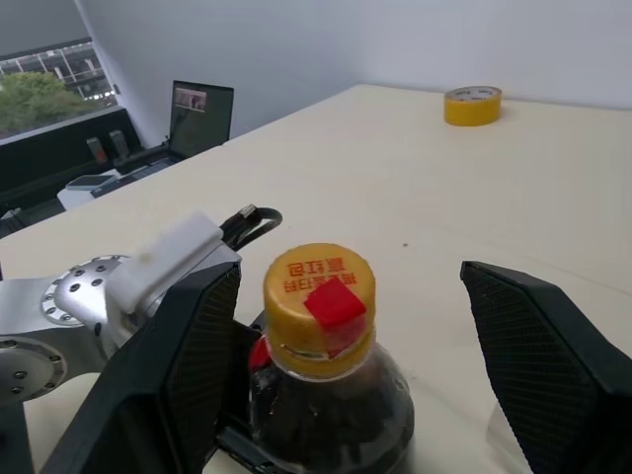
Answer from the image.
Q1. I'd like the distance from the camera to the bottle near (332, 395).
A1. 11.0 cm.

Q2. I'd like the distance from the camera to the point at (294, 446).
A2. 11.8 cm.

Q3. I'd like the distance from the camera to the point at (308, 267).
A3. 10.5 cm.

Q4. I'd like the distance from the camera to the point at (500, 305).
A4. 8.5 cm.

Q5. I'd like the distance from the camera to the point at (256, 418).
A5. 12.9 cm.

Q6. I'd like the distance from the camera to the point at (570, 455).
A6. 6.4 cm.

